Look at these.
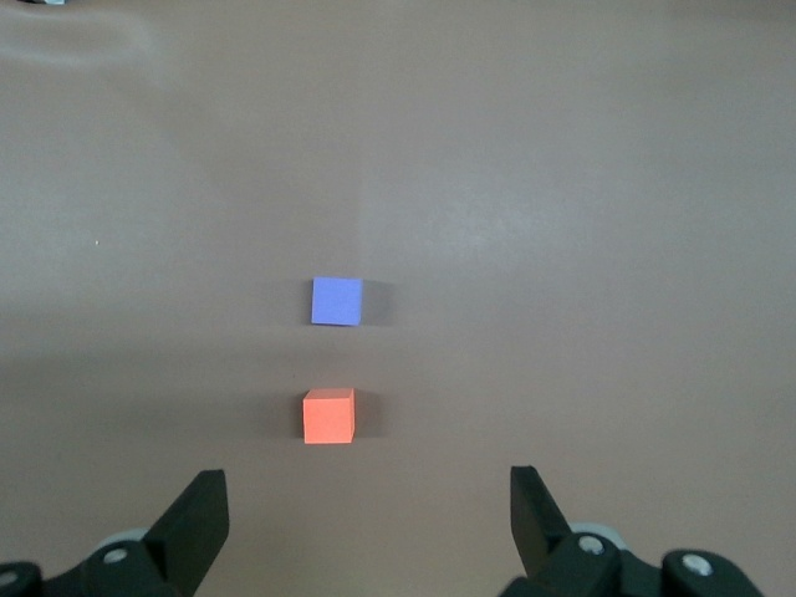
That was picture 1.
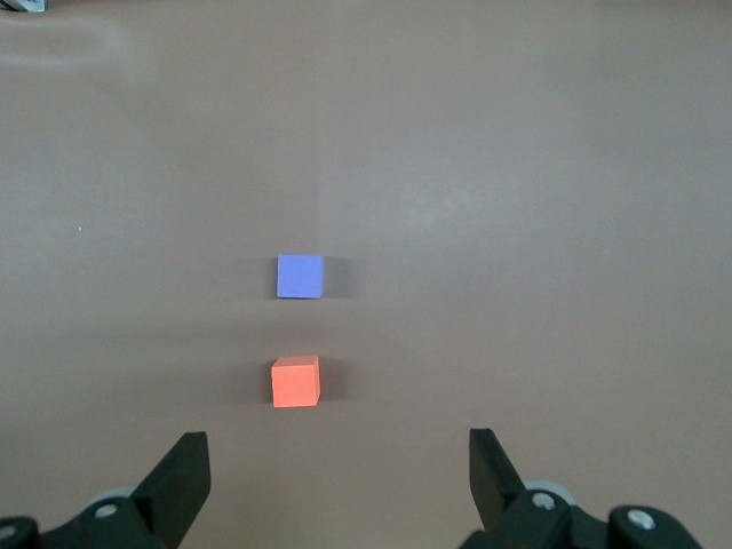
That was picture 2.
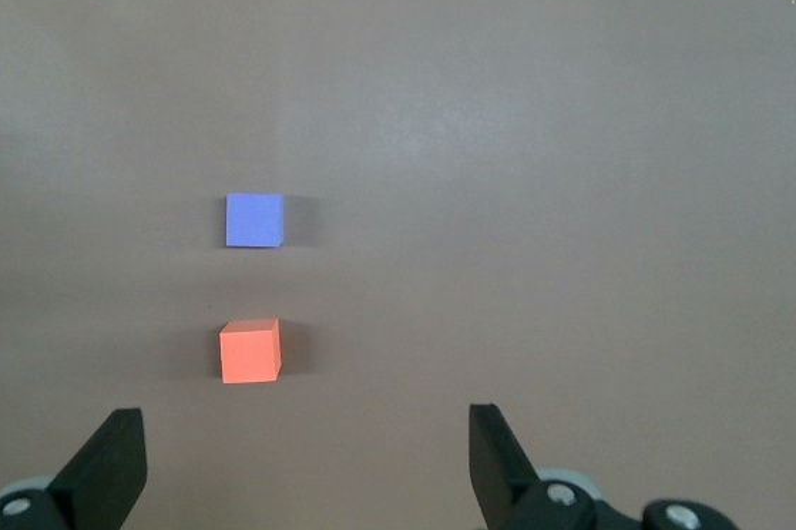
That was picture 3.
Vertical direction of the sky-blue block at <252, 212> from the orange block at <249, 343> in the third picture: up
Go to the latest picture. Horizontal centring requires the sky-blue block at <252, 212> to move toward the right.
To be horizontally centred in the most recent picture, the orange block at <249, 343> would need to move right.
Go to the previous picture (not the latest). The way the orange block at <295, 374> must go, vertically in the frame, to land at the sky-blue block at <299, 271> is up.
